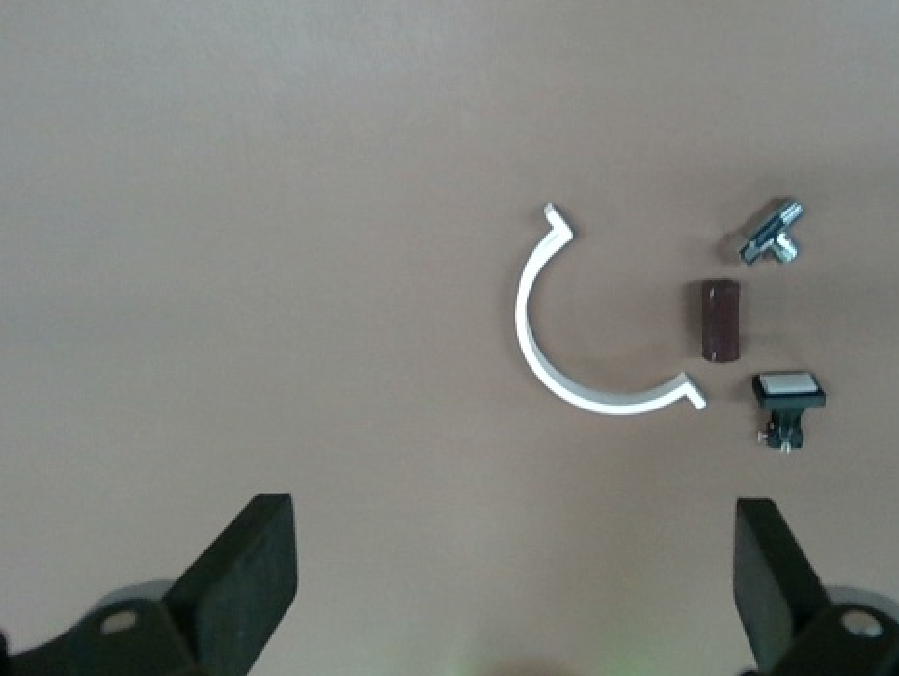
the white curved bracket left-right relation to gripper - Right
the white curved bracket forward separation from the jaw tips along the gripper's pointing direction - 0.424 metres
